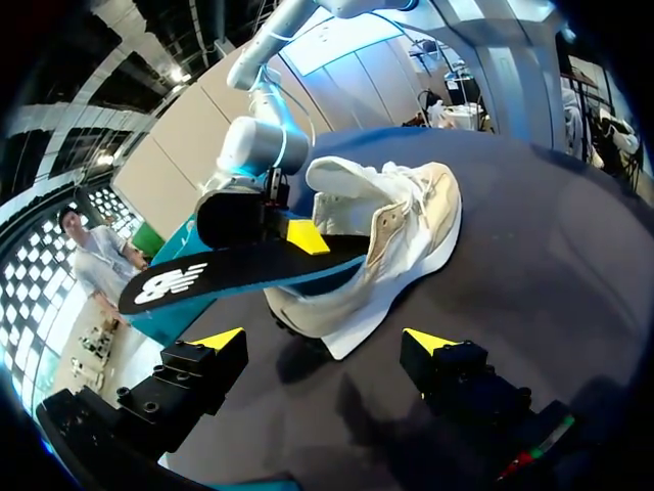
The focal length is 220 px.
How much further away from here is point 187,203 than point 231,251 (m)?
1.970 meters
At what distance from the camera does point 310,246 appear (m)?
0.184 meters
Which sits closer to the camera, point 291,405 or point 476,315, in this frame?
point 476,315
